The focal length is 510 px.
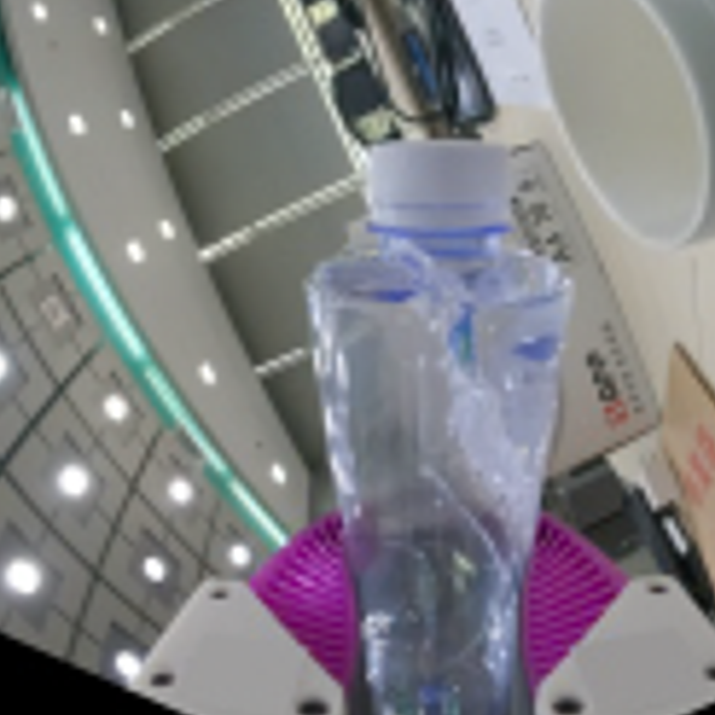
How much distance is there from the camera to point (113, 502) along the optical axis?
2636mm

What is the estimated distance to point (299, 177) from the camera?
4948 millimetres

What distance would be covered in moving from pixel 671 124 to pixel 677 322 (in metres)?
0.251

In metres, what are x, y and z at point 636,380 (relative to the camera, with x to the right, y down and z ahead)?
(0.272, 0.028, 0.447)

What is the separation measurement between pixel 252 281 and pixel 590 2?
17.592 feet

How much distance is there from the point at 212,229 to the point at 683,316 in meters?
5.342

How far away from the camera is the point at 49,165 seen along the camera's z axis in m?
2.892

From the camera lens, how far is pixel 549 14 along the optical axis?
0.112 metres

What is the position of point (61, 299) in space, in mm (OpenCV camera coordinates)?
(-1932, -317, 2841)

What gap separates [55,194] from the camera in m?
2.958

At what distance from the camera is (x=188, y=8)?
4.429m

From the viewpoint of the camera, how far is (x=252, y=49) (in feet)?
15.004

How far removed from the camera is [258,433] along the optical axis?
4926 millimetres

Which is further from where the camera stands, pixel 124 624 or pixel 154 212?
pixel 154 212

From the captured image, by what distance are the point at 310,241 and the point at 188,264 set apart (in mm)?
1283

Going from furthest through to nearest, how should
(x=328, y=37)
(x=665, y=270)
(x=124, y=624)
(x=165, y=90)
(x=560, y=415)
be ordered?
(x=165, y=90)
(x=328, y=37)
(x=124, y=624)
(x=560, y=415)
(x=665, y=270)

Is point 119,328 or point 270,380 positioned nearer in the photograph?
point 119,328

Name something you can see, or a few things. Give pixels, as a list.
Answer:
- clear plastic bottle (427, 450)
